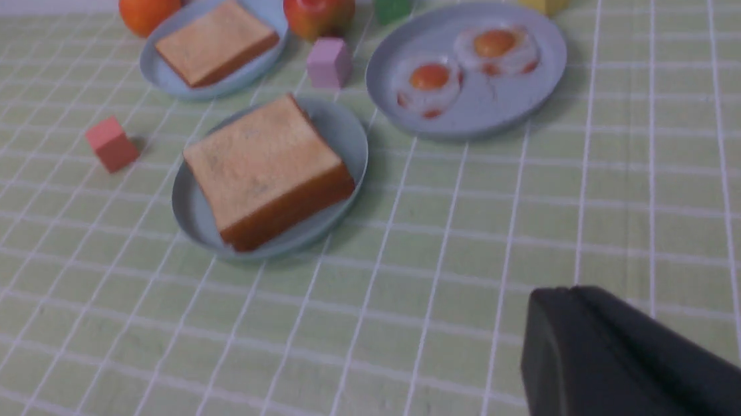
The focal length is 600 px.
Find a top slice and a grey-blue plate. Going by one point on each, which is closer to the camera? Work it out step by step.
Top slice: pixel (225, 38), depth ≈ 71.0 cm
Grey-blue plate: pixel (493, 102), depth ≈ 55.2 cm
Comparison: 55.2 < 71.0
Closer to the camera: grey-blue plate
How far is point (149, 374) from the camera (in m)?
0.47
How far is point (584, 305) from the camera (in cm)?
9.9
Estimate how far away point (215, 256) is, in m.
0.53
